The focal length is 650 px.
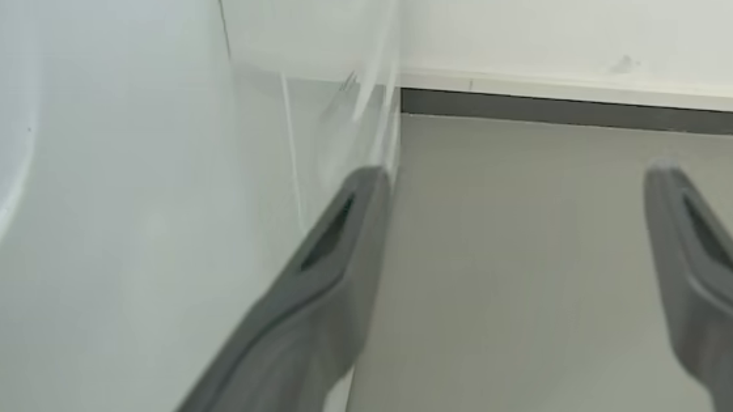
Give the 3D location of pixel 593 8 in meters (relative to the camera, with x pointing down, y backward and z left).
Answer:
(-0.262, -0.804, -0.296)

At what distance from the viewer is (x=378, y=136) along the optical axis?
0.69 metres

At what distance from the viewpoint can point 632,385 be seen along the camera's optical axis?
0.60 m

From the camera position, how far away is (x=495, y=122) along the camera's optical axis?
0.94m

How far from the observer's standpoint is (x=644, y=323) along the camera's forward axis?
0.65 m

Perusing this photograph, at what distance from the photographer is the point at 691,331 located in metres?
0.08

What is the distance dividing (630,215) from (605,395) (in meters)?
0.26

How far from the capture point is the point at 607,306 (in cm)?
67.3

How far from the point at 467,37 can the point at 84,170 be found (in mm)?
667

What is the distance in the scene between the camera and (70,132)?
0.28 m

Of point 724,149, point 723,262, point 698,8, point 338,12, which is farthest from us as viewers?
point 724,149

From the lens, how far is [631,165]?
33.13 inches

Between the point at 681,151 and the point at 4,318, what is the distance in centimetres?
80.0

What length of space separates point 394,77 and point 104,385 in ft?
1.57

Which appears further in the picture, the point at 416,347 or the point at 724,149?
the point at 724,149

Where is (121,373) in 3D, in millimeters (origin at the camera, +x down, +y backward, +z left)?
(91, -399, 131)

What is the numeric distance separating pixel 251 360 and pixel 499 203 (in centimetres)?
74.7

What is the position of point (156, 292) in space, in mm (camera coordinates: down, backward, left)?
(40, -345, 99)

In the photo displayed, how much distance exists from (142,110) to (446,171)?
2.051 feet

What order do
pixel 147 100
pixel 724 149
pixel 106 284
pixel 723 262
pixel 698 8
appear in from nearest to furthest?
pixel 723 262, pixel 147 100, pixel 106 284, pixel 698 8, pixel 724 149

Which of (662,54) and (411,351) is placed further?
(662,54)

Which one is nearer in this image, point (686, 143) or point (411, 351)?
point (411, 351)

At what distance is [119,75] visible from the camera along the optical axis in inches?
10.24
